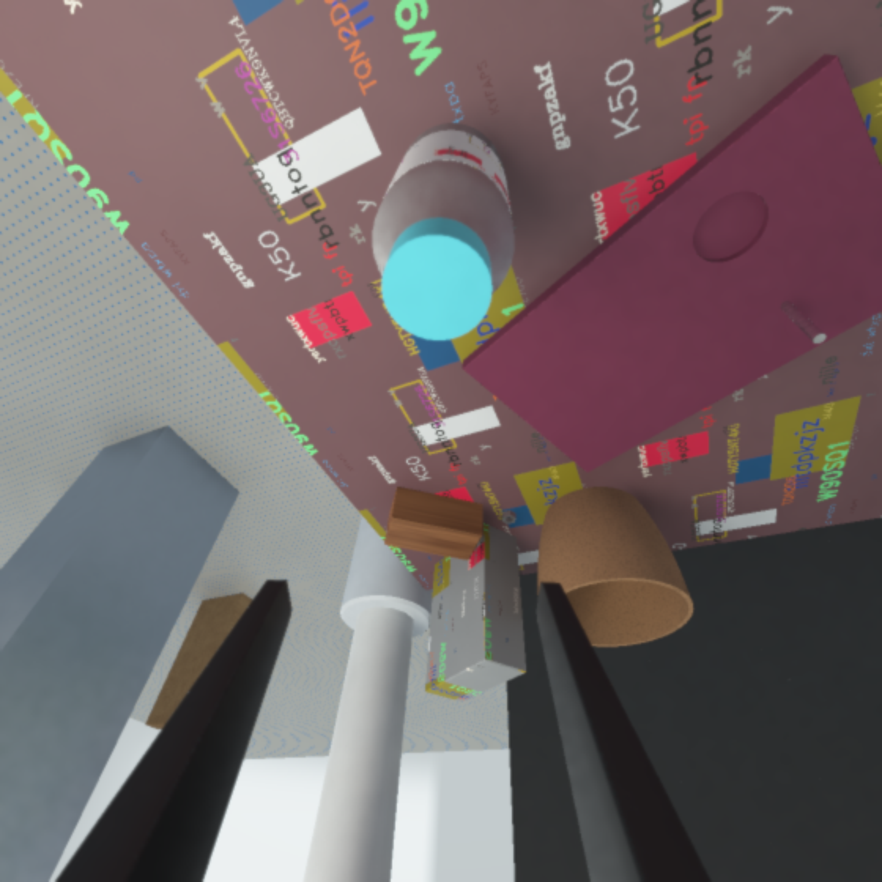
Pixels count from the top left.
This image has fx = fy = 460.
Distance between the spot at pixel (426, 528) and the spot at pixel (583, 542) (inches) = 4
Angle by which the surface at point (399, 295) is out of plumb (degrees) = 90
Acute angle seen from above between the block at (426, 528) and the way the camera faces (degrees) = 79
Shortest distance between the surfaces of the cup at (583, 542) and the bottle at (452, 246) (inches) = 7
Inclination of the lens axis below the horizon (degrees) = 46
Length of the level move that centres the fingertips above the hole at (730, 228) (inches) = 5
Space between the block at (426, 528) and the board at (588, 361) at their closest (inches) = 3
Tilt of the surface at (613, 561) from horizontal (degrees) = 88
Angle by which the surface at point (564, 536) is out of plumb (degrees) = 7
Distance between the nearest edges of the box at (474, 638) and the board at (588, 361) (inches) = 4
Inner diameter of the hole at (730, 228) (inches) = 1
